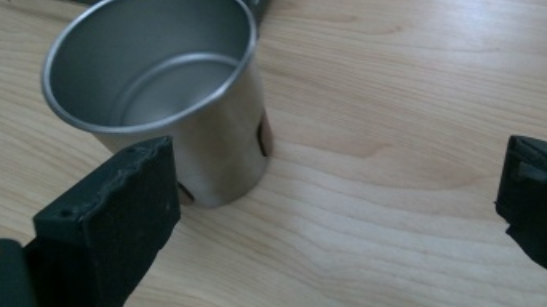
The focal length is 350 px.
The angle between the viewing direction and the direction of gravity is 31 deg.
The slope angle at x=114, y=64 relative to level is 86 deg.
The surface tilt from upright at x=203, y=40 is 7 deg.
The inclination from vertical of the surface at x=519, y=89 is 90 deg.
